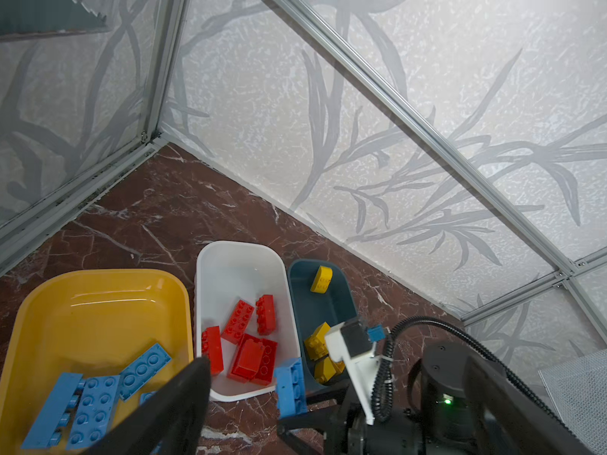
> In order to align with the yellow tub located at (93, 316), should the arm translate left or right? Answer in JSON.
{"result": "left"}
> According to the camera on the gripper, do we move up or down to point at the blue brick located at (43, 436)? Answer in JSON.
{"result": "down"}
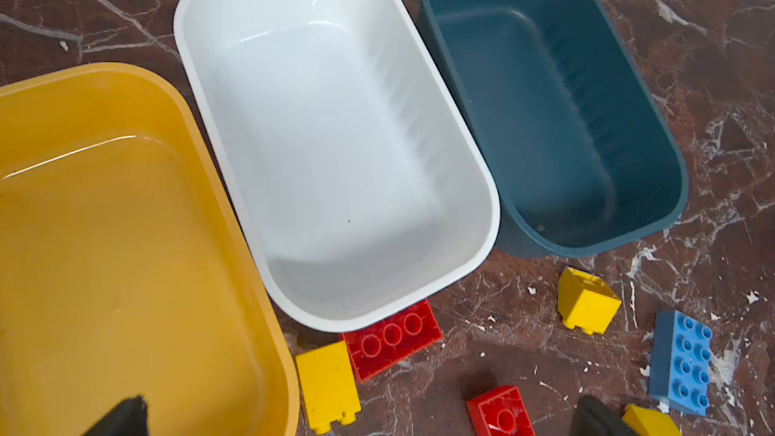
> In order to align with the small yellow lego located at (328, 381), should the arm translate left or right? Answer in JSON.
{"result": "left"}
